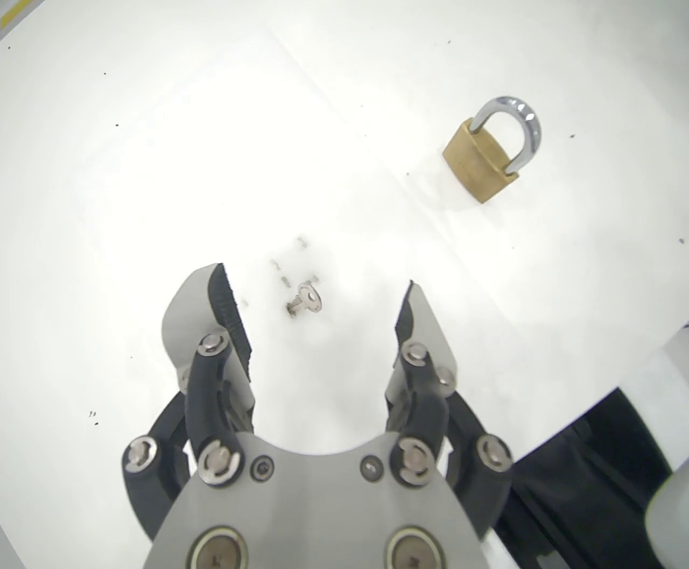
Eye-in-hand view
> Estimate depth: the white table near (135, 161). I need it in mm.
193
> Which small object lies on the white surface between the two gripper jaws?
A small key lies on the white surface between the jaws.
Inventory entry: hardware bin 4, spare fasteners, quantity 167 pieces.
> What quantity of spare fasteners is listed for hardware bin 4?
167 pieces
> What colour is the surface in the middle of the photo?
White
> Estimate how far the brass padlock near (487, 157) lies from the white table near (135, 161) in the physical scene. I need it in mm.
248
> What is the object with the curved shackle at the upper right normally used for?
Locking things securely
